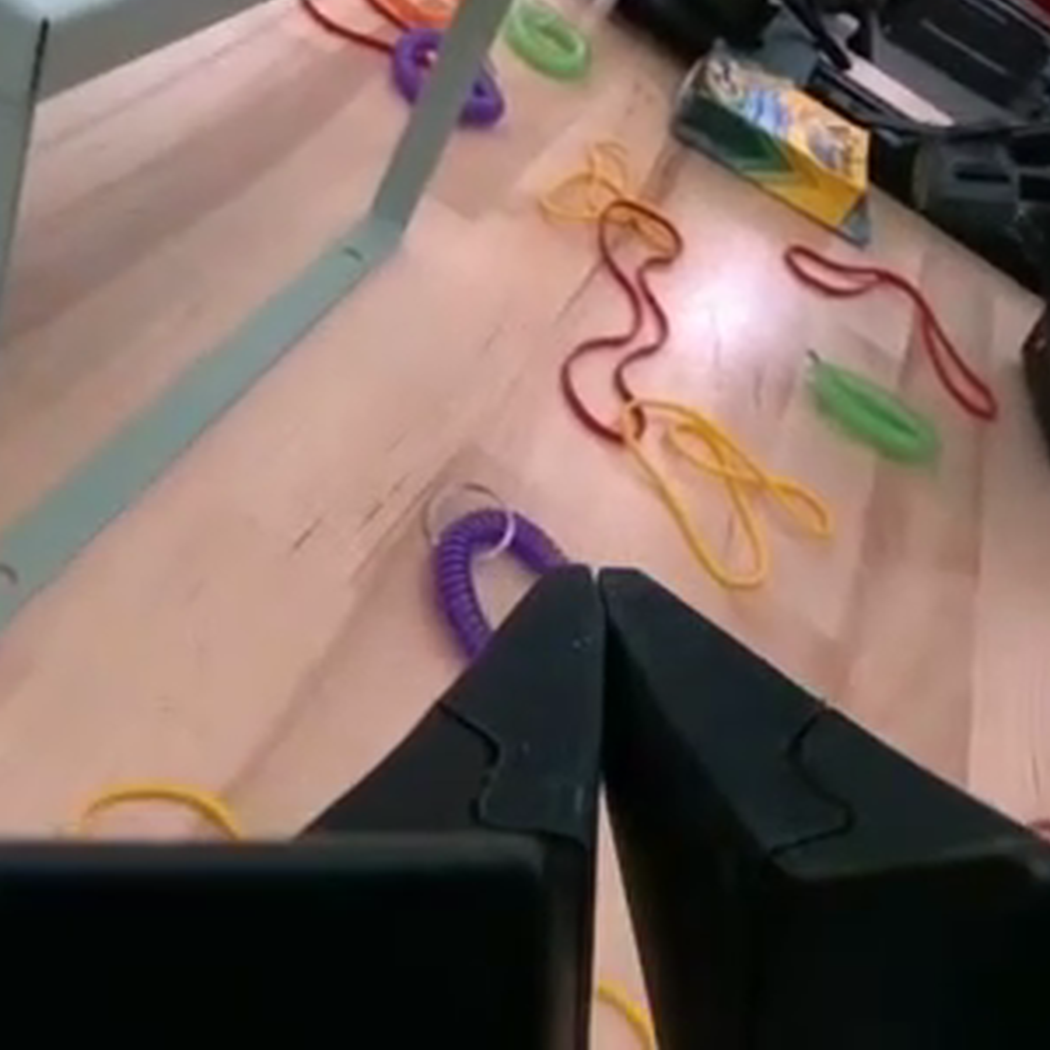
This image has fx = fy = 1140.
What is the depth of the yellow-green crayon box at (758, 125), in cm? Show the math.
Real size ≈ 10.3 cm
Opposite edges: (684, 81), (865, 188)
Apparent size = √((865 − 684)² + (188 − 81)²) = 210 px
Depth = focal length × real size ÷ apparent size = 1140 × 10.3 ÷ 210 = 55.9 cm
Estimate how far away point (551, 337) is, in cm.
40.0
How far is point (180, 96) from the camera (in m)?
0.398
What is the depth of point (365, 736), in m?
0.264
